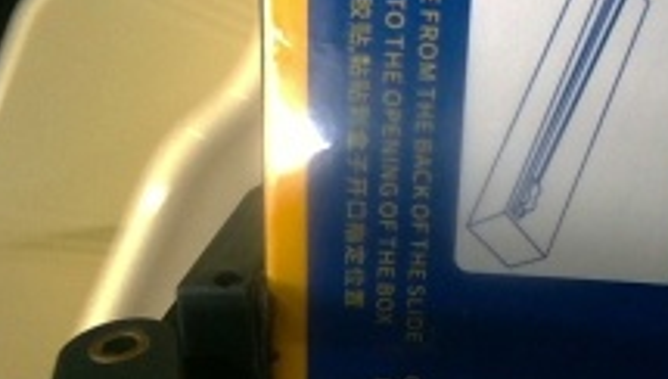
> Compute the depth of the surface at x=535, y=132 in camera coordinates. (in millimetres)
That's 66 mm.
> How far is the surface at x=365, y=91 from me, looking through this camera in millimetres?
It's about 68 mm away.
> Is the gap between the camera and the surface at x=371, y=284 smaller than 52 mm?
No
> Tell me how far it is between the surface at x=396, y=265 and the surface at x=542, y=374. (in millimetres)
21 mm or so.
